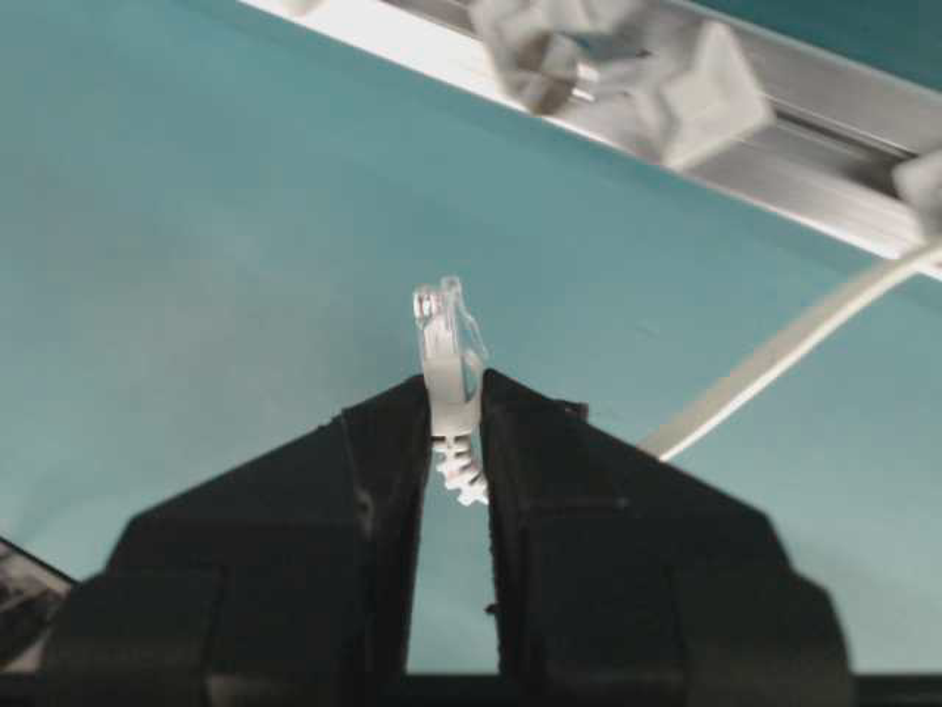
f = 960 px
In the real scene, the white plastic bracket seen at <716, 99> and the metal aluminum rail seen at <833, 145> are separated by 1in, point to point.
